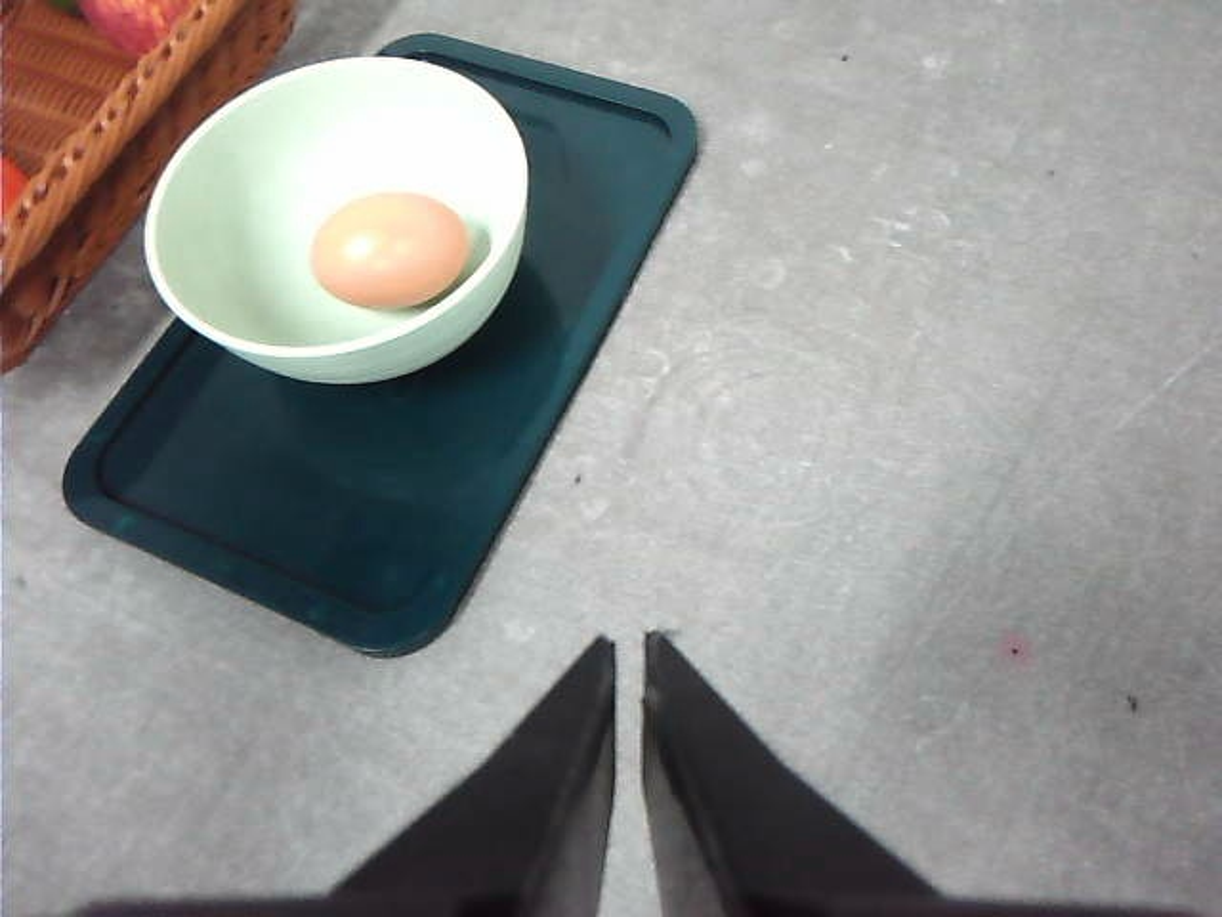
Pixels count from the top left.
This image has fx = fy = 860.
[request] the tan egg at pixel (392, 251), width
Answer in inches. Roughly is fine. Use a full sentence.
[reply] In reality, the tan egg at pixel (392, 251) is 2 inches wide.
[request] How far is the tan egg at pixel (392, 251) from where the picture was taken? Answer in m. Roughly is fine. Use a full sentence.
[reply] Measured from the camera, the tan egg at pixel (392, 251) is 0.31 meters away.
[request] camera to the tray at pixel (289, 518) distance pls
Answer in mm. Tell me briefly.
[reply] The depth of the tray at pixel (289, 518) is 315 millimeters.
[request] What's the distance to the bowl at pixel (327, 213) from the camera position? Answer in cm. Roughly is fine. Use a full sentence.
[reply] From the lens, the bowl at pixel (327, 213) is about 35 centimeters away.
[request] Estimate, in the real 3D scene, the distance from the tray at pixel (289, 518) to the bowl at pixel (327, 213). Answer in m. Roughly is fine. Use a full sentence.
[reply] A string stretched from the tray at pixel (289, 518) to the bowl at pixel (327, 213) would measure 0.13 meters.
